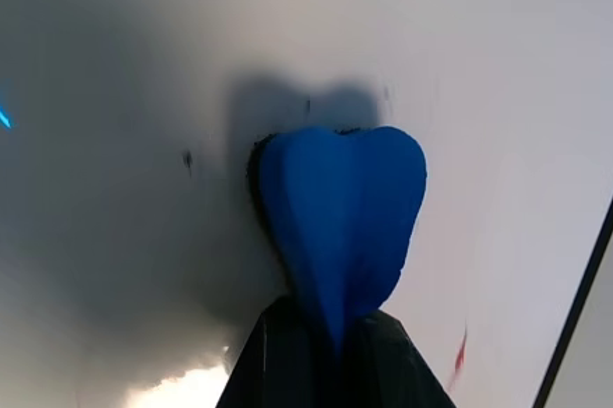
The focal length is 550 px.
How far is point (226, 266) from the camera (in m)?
0.120
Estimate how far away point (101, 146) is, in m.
0.098
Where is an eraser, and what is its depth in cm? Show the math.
Location: (342, 231)
Edges: (280, 260), (424, 196)
Size in the image = sqrt((424 - 280)^2 + (260 - 196)^2) = 158 px
Physical size ≈ 3.3 cm
Depth = focal length * physical size / size in the image = 550 * 3.3 / 158 = 11.5 cm
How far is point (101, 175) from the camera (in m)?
0.099
